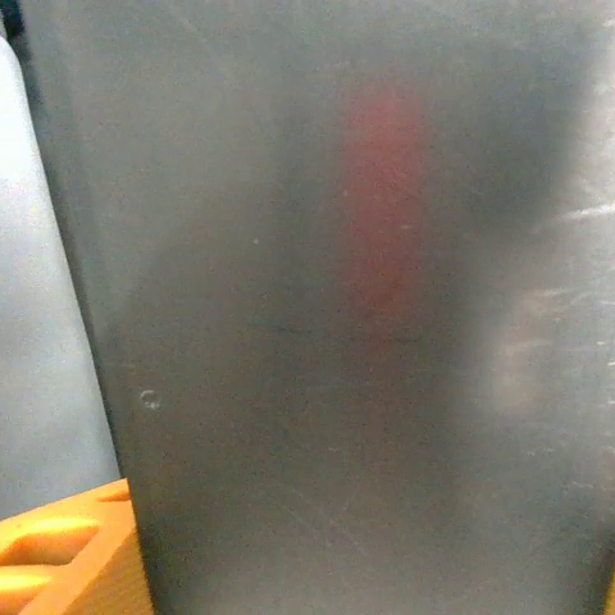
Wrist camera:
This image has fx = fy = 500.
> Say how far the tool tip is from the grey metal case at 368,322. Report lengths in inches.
2.0 inches.
